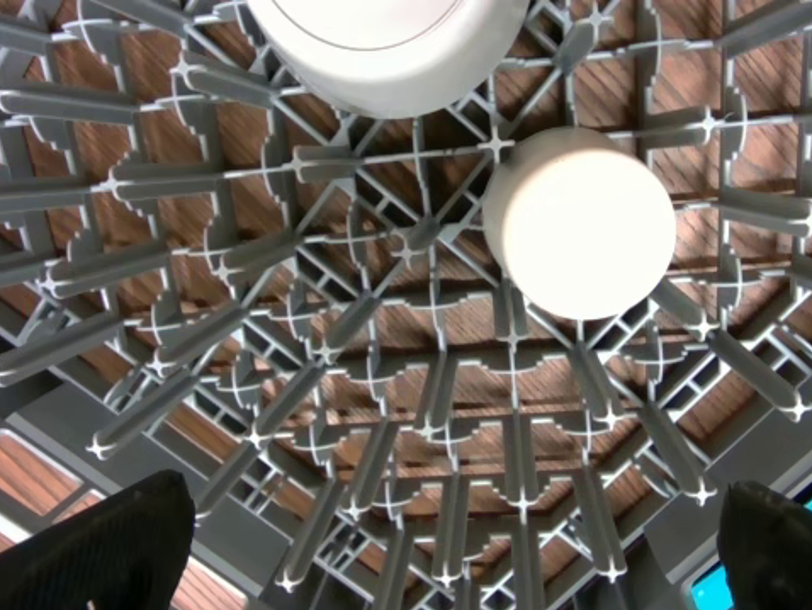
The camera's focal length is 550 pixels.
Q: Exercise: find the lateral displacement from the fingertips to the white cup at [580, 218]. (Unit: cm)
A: I'd say 4.0 centimetres to the right.
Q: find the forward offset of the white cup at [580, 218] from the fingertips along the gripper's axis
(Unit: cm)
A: Roughly 10.2 centimetres ahead of the tips.
